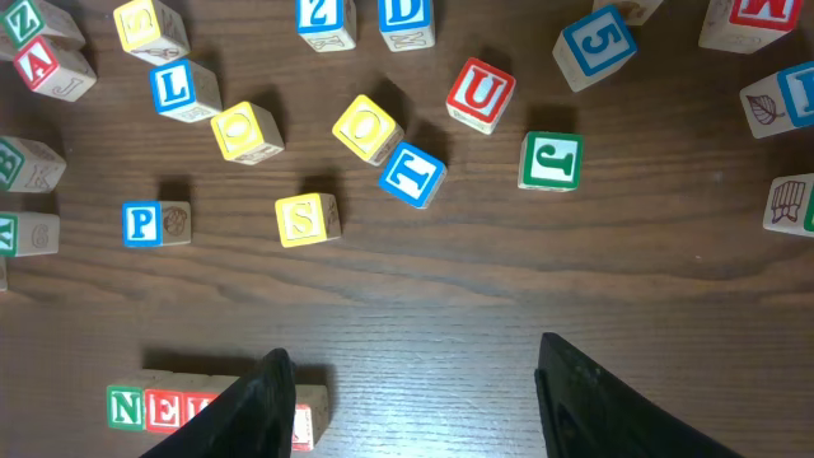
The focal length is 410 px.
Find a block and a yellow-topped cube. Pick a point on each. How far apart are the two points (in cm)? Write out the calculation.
Block: pixel (369, 131), depth ≈ 24.5 cm
Yellow-topped cube: pixel (244, 126), depth ≈ 25.9 cm
Offset across the image ≈ 8.0 cm
Depth offset = 25.9 − 24.5 = 1.4 cm
Straight-line distance = √(offset across the image² + depth offset²) = √(8.0² + 1.4²) = 8.1 cm
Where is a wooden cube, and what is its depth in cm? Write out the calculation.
Pixel: (150, 29)
Edge pixels: (121, 41), (182, 21)
Span in the image = √((182 − 121)² + (41 − 21)²) = 64 px
True span ≈ 4.2 cm
Depth = focal length × true span ÷ span in the image = 410 × 4.2 ÷ 64 = 26.9 cm
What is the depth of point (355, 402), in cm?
28.3
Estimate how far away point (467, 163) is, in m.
0.265
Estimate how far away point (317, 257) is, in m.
0.285
